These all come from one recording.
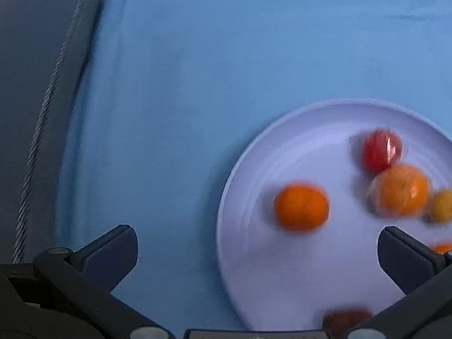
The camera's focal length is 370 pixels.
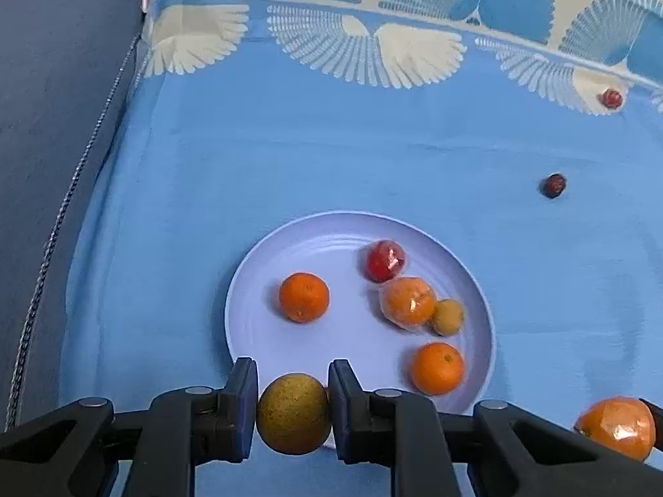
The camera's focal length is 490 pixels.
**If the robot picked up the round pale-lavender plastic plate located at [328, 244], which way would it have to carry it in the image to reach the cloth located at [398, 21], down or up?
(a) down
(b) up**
b

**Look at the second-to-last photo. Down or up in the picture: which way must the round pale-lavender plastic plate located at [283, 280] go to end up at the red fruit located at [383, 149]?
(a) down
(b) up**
b

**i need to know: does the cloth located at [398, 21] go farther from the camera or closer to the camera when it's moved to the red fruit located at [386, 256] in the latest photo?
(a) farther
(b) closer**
b

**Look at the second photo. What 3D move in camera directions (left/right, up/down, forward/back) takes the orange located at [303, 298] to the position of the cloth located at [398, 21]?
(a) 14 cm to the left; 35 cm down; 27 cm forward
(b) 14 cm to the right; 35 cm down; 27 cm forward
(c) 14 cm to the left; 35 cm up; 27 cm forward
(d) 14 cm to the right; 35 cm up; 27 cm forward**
d

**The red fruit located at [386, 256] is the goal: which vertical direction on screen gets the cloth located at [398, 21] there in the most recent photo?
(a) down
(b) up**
a

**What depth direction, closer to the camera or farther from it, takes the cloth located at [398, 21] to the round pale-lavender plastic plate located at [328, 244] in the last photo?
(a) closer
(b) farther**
a

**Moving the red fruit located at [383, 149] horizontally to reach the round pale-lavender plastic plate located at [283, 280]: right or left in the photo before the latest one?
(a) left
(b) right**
a

